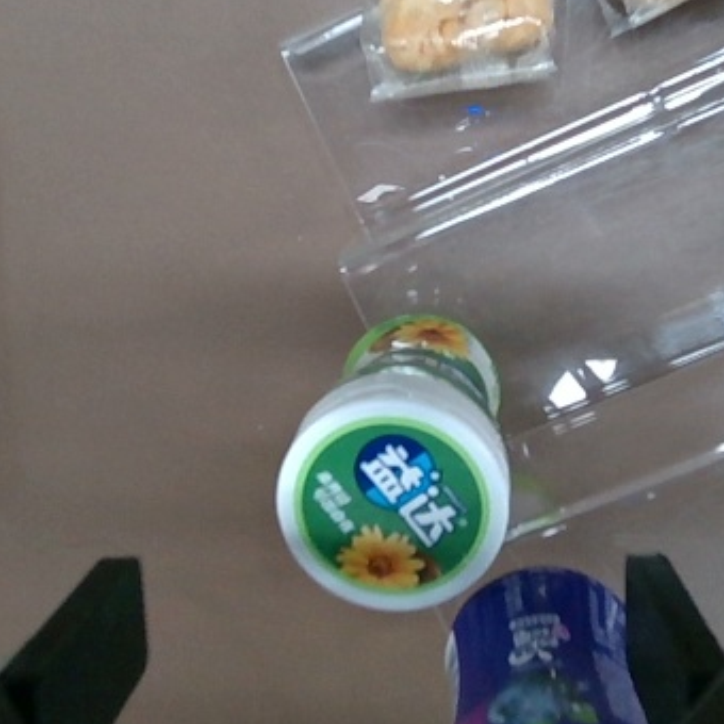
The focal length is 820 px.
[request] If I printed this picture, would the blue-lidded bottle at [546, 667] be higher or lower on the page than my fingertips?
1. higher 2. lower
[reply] 2
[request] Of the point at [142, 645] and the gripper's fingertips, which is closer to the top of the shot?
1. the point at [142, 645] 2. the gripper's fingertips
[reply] 2
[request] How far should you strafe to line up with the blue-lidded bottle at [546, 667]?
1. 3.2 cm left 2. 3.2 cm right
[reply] 2
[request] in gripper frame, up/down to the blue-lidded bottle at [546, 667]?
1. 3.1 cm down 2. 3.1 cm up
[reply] 1
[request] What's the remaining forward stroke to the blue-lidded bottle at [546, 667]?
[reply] 1.6 cm
